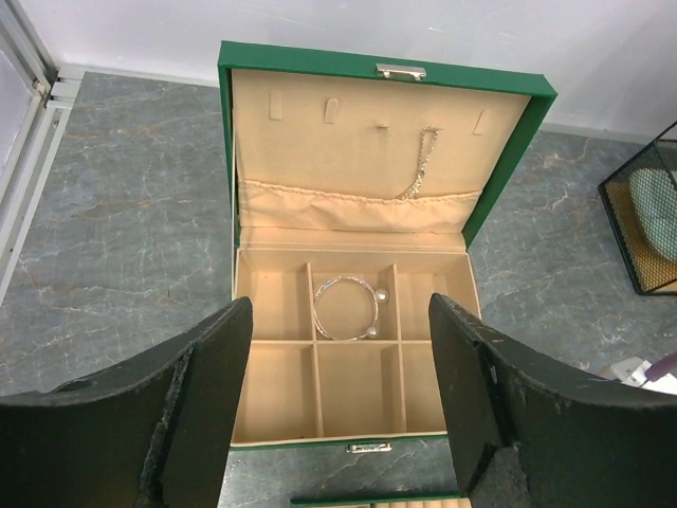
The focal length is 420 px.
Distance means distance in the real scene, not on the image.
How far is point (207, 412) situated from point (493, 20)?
52.4 centimetres

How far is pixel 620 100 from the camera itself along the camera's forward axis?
580 millimetres

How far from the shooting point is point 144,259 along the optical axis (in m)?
0.417

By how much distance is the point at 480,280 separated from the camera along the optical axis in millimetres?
471

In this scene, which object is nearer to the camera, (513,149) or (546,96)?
(546,96)

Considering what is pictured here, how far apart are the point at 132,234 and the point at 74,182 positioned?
0.297 ft

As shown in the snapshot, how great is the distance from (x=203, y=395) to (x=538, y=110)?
30.3 cm

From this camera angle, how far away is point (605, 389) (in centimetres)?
6.8

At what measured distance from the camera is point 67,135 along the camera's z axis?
460 millimetres

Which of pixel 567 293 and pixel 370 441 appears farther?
pixel 567 293

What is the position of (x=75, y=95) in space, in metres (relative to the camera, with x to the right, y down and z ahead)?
(-0.323, -0.191, 0.491)

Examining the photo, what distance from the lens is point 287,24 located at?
18.59 inches

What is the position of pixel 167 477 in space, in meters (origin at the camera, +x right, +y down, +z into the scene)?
(-0.034, 0.043, 0.079)

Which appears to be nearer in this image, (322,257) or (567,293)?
(322,257)

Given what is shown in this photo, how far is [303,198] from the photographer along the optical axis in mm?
358

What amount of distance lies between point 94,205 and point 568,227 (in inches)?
21.91

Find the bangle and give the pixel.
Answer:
(346, 307)

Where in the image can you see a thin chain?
(423, 164)

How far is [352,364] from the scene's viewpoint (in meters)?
0.404
